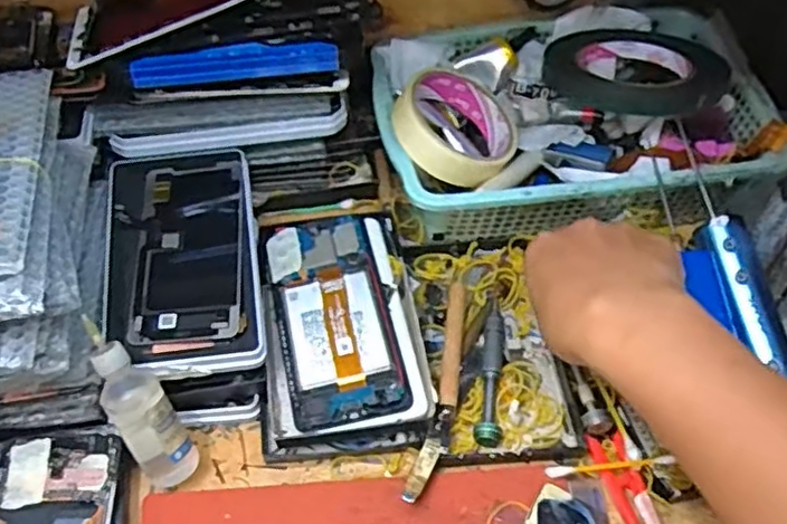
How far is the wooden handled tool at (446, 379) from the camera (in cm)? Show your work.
Edges: (466, 285), (415, 504)
Actual size across the view: about 14.0 cm
Size in pixels = sqrt((466 - 415)^2 + (504 - 285)^2) = 225 px
Focal length: about 720 px
Distance from the camera = focal length * actual size / size in pixels = 720 * 14.0 / 225 = 44.8 cm
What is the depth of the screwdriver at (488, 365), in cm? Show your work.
Edges: (496, 300), (486, 448)
Actual size across the view: about 9.7 cm
Size in pixels = sqrt((496 - 486)^2 + (448 - 300)^2) = 148 px
Distance from the camera = focal length * actual size / size in pixels = 720 * 9.7 / 148 = 47.2 cm
